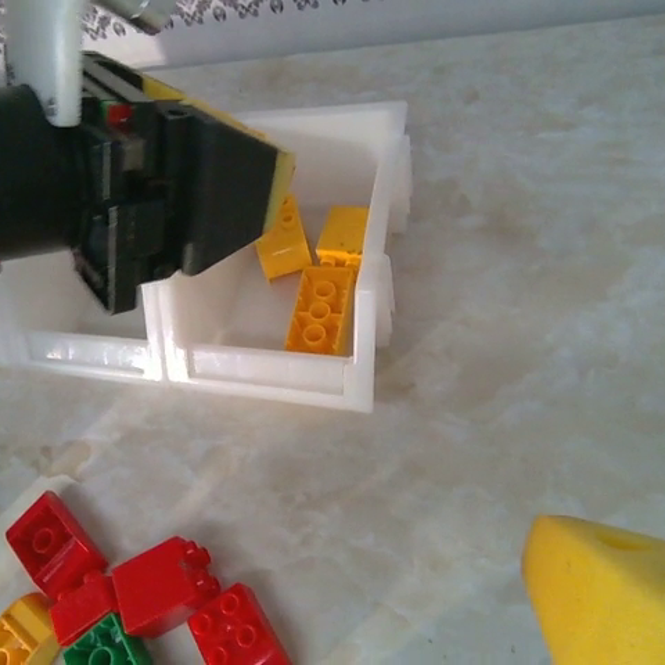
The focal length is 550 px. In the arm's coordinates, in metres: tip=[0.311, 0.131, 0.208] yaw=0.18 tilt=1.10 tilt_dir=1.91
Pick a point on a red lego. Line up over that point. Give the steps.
Red lego: pixel (165, 582)
Where the gripper would land: (384, 655)
Gap right in the picture ≈ -0.096 m
Gap up in the picture ≈ 0.032 m
Picture right, in the arm's axes = (cos(yaw), sin(yaw)) = (cos(0.18), sin(0.18)) = (0.984, 0.179)
Picture up, in the arm's axes = (-sin(yaw), cos(yaw)) = (-0.179, 0.984)
Move = gap right · picture right + gap up · picture up = -0.096 · (0.984, 0.179) + 0.032 · (-0.179, 0.984) = (-0.100, 0.014) m
New position = tip + move = (0.311, 0.131) + (-0.100, 0.014) = (0.211, 0.145) m
Length of the move = √((-0.100)² + 0.014²) = 0.101 m
Lined up already (within 0.02 m)? 0.101 ≥ 0.02, so no
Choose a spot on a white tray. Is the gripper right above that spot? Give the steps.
White tray: pixel (208, 331)
Where the gripper would land: (384, 655)
Gap right in the picture ≈ -0.080 m
Gap up in the picture ≈ 0.179 m
Picture right, in the arm's axes = (cos(yaw), sin(yaw)) = (cos(0.18), sin(0.18)) = (0.984, 0.179)
Picture up, in the arm's axes = (-sin(yaw), cos(yaw)) = (-0.179, 0.984)
Move = gap right · picture right + gap up · picture up = -0.080 · (0.984, 0.179) + 0.179 · (-0.179, 0.984) = (-0.111, 0.162) m
New position = tip + move = (0.311, 0.131) + (-0.111, 0.162) = (0.200, 0.293) m
Length of the move = √((-0.111)² + 0.162²) = 0.196 m
Lined up (within 0.02 m)? 0.196 ≥ 0.02, so no
